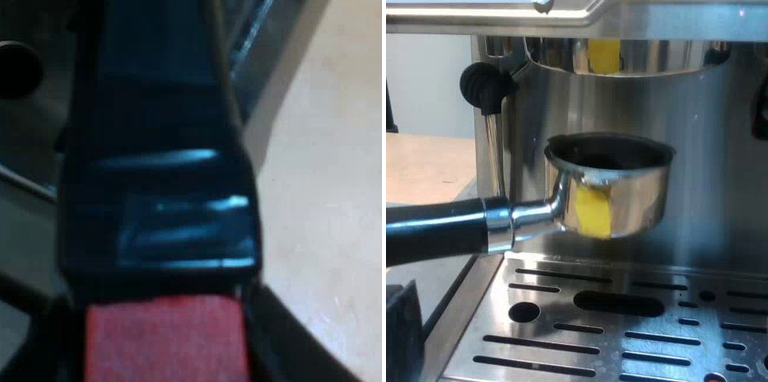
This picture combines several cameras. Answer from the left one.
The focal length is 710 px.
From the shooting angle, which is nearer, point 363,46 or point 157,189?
point 157,189

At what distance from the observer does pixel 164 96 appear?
9.7 centimetres

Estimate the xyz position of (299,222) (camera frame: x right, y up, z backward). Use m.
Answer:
(0.038, -0.011, -0.254)

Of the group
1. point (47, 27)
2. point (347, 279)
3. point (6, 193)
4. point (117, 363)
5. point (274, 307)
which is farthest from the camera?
point (347, 279)

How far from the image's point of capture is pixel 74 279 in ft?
0.28

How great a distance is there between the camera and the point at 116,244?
86 mm

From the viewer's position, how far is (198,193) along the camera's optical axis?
0.295 feet

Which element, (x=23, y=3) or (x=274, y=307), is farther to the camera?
(x=23, y=3)

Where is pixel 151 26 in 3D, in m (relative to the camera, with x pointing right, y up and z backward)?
(-0.006, 0.024, -0.102)

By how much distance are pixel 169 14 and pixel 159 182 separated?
1.10 inches

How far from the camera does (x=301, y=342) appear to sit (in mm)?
96

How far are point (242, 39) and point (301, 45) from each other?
0.03m

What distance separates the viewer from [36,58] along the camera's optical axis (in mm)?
207

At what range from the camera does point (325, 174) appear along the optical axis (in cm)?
26.3

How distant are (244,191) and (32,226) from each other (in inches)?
4.31

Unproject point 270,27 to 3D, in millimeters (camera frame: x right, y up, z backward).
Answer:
(24, 51, -222)

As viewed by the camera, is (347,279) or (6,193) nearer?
(6,193)

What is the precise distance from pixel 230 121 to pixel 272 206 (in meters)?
0.16

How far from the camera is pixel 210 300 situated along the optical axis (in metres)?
0.09

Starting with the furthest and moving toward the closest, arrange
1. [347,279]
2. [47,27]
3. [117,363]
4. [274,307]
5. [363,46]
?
[363,46], [347,279], [47,27], [274,307], [117,363]

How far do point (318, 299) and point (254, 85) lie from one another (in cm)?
7.8

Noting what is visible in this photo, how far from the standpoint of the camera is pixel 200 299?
89 millimetres

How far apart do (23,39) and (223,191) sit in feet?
0.45
